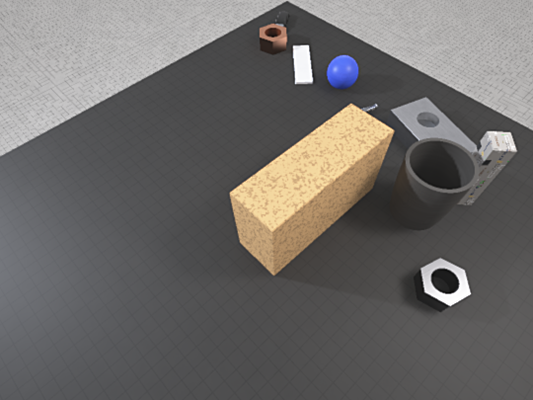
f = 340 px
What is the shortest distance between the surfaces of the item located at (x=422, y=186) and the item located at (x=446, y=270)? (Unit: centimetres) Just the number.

4

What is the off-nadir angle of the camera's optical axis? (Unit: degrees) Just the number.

35

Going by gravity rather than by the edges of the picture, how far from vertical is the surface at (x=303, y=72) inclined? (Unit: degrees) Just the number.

90

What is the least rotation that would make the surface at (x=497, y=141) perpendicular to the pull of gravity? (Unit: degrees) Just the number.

0

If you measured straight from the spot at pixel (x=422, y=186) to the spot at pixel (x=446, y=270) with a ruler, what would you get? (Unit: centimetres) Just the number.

8

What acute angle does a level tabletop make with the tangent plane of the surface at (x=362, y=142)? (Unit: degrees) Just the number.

0

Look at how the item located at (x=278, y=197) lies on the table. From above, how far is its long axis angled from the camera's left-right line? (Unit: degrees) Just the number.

43

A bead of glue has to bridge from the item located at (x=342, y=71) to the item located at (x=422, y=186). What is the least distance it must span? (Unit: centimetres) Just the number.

16

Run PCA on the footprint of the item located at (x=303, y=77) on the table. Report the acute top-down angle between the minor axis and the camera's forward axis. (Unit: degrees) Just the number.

90

